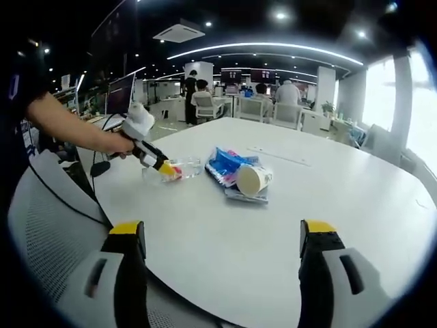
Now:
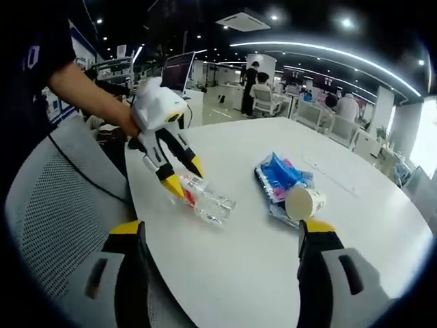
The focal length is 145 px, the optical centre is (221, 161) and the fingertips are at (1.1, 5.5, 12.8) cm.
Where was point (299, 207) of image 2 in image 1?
[249, 184]
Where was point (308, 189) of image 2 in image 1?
[253, 167]
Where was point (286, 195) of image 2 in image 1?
[236, 178]
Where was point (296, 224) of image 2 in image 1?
[252, 198]
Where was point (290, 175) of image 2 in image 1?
[235, 161]
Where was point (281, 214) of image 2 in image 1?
[236, 194]
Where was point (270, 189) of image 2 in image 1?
[221, 178]
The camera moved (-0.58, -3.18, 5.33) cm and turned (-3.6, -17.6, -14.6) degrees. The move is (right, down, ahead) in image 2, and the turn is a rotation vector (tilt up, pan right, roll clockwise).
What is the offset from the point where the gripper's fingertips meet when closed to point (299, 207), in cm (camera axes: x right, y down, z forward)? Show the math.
In image 1: (249, 184)
Lens distortion: too large to triangulate
Depth ≈ 24.2 cm
Right of the camera ≈ 15.3 cm
Down from the camera ≈ 9.0 cm
Offset = (right, down, depth) - fingertips = (15.3, 9.0, 24.2) - (1.1, 5.5, 12.8) = (14.2, 3.5, 11.4) cm
Between the fingers? no
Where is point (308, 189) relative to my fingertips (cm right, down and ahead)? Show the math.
In image 1: (253, 167)
Lens distortion: too large to triangulate
Depth ≈ 24.4 cm
Right of the camera ≈ 17.4 cm
Down from the camera ≈ 5.7 cm
Offset = (right, down, depth) - fingertips = (17.4, 5.7, 24.4) - (1.1, 5.5, 12.8) = (16.3, 0.2, 11.6) cm
Between the fingers? no
